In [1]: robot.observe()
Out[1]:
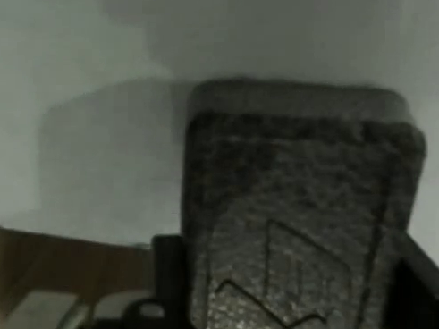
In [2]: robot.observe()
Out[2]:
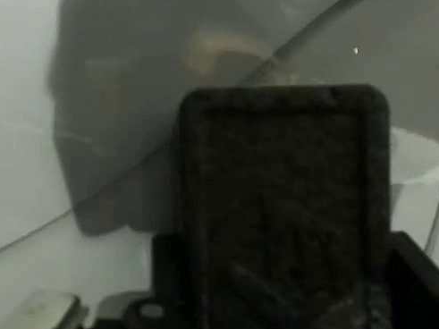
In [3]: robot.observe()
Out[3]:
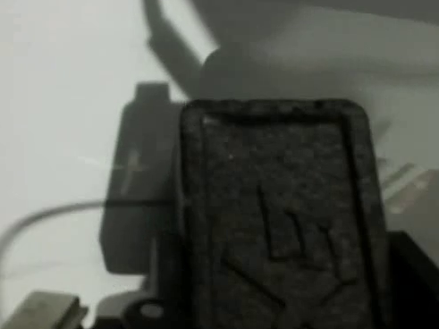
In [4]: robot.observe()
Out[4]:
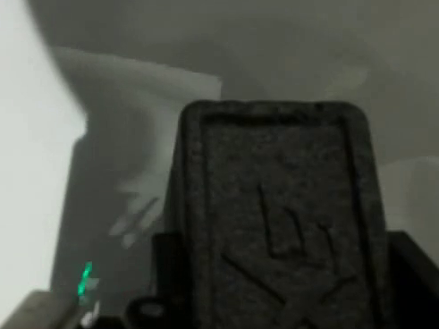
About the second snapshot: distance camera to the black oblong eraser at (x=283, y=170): 0.154 metres.
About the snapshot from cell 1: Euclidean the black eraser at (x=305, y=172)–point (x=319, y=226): 0.011 metres.
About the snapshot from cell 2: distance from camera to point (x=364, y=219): 0.154 metres.
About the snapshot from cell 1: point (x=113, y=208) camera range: 0.199 metres.
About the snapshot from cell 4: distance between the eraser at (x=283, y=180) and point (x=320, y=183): 0.009 metres.
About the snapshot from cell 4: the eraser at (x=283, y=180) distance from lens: 0.159 metres.
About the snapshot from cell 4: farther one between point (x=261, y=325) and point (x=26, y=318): Point (x=261, y=325).
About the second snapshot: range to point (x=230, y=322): 0.146 metres.
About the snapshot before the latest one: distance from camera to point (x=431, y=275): 0.142 metres.
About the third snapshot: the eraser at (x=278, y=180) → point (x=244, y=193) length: 0.009 metres.
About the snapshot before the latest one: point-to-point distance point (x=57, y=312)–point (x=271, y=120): 0.077 metres.
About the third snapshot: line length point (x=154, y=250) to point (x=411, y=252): 0.059 metres.
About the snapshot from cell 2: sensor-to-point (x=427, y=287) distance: 0.138 metres.
